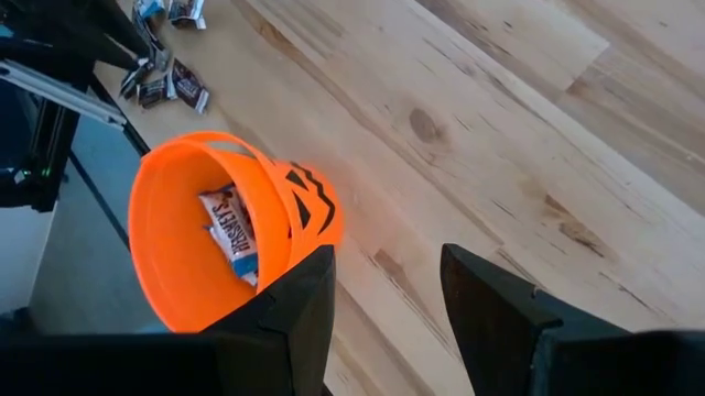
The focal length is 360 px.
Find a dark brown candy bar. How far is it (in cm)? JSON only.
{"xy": [192, 91], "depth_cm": 39.3}
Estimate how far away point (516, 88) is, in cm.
23.9
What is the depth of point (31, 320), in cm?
300.4
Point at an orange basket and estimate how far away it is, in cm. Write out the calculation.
Location: (194, 289)
Opposite edges: (135, 267), (295, 164)
Span in the image = √((295 − 135)² + (267 − 164)²) = 190 px
Physical span ≈ 15.1 cm
Depth = focal length × physical span / span in the image = 360 × 15.1 / 190 = 28.6 cm
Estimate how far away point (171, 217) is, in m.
0.300
